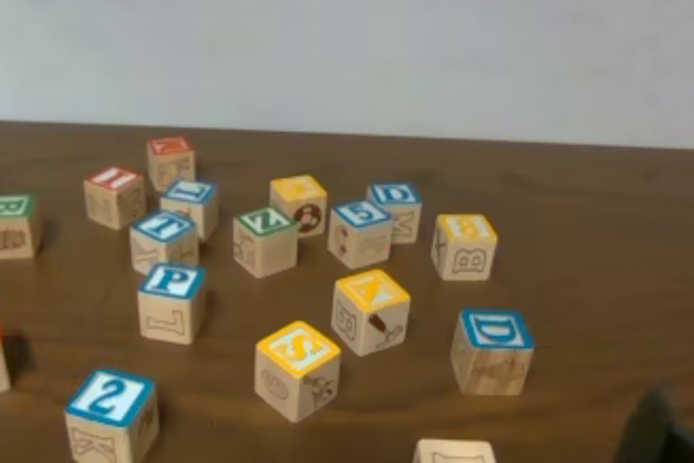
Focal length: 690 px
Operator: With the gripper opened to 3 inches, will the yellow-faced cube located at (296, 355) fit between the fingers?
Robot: Yes
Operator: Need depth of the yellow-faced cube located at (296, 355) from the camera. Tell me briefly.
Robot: I'd say 12.3 inches.
